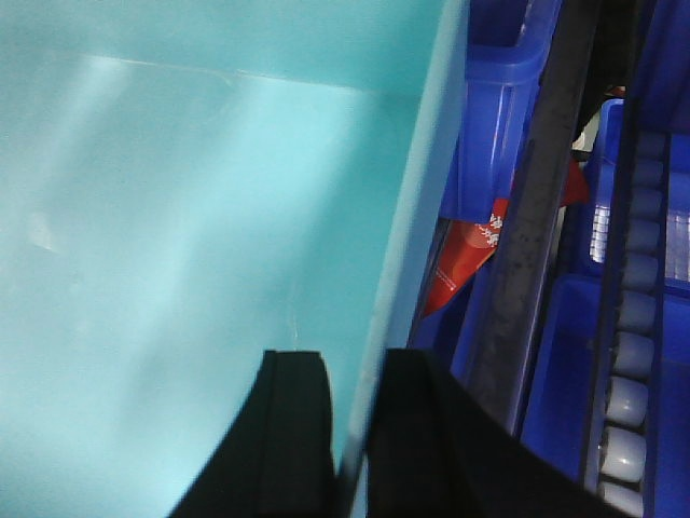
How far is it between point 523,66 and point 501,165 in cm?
10.3

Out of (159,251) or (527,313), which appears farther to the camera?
(527,313)

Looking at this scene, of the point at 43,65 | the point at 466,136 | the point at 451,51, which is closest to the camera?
the point at 451,51

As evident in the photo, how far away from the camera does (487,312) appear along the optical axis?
0.378 meters

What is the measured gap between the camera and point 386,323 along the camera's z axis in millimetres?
114

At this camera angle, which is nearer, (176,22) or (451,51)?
(451,51)

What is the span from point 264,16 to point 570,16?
1.359ft

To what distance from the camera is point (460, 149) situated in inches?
14.59

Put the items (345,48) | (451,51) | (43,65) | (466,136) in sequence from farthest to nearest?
1. (466,136)
2. (43,65)
3. (345,48)
4. (451,51)

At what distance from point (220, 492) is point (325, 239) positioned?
0.149 meters

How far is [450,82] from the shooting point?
14.3cm

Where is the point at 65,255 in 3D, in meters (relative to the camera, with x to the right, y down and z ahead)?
(-0.122, 0.006, 0.235)

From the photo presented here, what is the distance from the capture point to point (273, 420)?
0.288ft

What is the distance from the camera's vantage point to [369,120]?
224 mm

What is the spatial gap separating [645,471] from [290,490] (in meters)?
0.333

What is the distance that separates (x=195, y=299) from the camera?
218mm

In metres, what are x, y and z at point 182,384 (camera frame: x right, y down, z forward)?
(-0.065, 0.058, 0.215)

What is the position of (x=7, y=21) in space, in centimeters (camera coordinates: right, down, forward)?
(-15.9, -10.4, 25.2)

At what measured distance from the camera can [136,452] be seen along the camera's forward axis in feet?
0.699

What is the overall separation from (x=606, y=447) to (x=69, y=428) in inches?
12.06

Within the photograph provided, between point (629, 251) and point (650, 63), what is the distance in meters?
0.149

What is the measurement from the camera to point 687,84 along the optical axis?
1.394ft
